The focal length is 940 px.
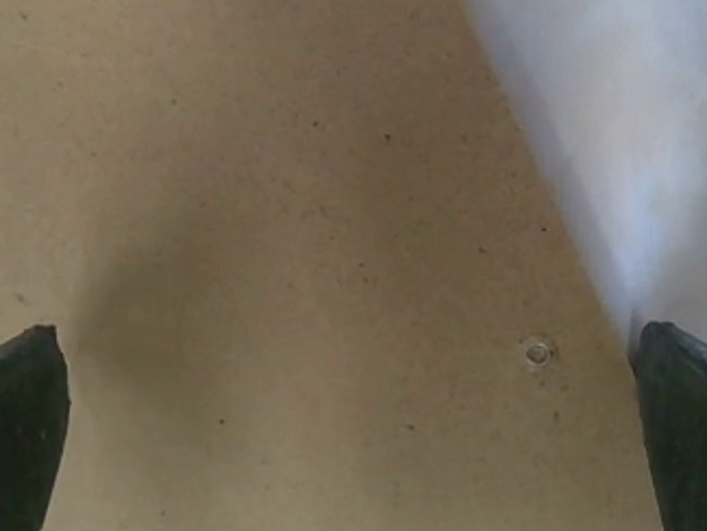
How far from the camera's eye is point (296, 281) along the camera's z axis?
15.7 cm

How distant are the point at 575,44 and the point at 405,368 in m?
0.06

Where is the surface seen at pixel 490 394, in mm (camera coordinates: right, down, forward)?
(22, 21, 155)

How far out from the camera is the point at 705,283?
0.14 meters

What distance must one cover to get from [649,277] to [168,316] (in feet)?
0.26

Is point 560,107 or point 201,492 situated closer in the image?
point 560,107

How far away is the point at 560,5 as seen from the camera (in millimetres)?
141

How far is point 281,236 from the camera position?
0.16 meters

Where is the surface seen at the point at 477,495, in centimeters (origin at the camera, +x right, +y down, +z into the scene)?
(2.1, 3.8, 15.8)

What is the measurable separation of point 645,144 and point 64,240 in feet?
0.32

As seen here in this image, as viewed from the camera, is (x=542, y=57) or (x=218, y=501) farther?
(x=218, y=501)

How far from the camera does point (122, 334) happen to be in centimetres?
16.6

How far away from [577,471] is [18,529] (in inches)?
3.36

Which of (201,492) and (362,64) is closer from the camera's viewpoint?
(362,64)

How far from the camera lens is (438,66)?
0.479ft

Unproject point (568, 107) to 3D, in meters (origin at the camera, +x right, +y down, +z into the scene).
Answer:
(0.033, -0.024, 0.144)

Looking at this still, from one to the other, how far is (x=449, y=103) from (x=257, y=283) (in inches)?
1.73

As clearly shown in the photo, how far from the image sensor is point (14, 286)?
0.552 feet

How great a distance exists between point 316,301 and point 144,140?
39 mm

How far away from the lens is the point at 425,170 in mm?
150

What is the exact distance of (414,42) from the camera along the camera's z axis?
14.6 centimetres
